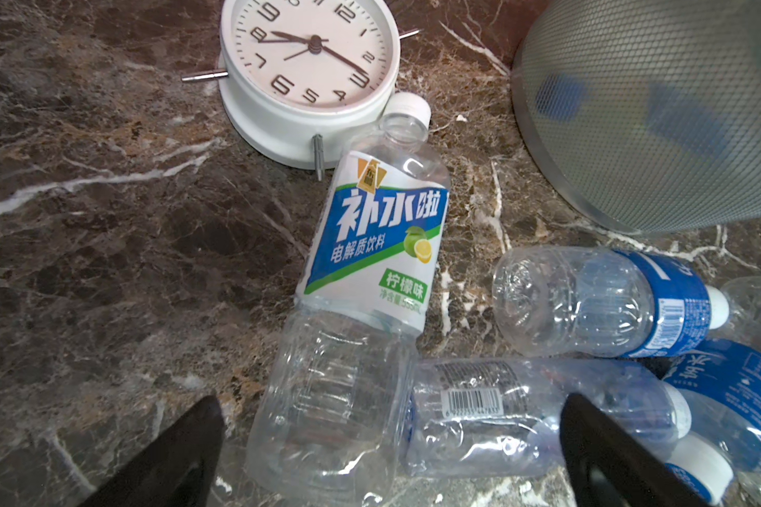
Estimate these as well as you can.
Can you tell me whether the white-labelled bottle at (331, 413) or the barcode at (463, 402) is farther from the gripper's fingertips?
barcode

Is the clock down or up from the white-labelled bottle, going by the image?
up

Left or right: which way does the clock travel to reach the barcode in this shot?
right

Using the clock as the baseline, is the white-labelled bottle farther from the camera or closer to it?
closer

